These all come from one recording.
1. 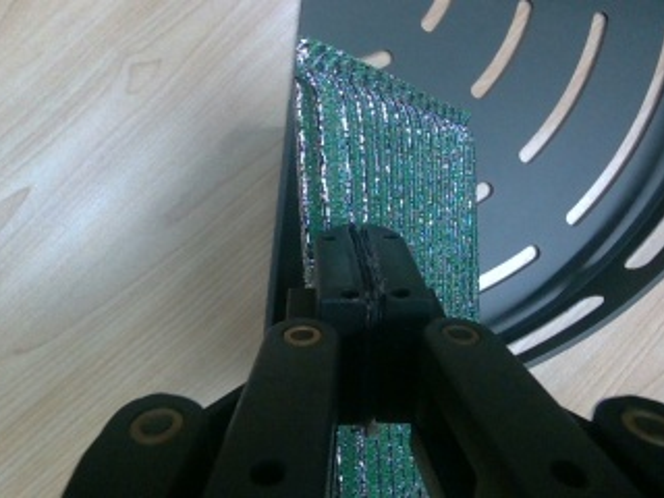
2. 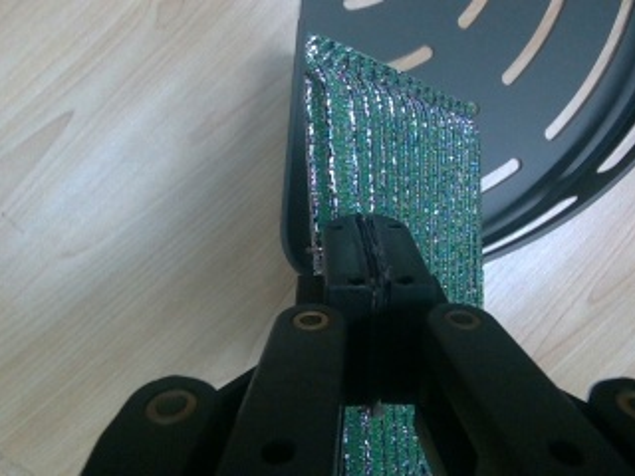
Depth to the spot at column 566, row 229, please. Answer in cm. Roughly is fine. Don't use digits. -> twenty-five centimetres
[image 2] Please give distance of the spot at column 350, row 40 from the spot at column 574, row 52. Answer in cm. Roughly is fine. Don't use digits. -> thirteen centimetres
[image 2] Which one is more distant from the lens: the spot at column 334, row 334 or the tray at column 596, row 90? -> the tray at column 596, row 90
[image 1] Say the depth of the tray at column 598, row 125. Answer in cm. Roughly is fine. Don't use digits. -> twenty-three centimetres
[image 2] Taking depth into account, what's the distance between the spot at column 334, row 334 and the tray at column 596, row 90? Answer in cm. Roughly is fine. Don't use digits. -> twenty-six centimetres
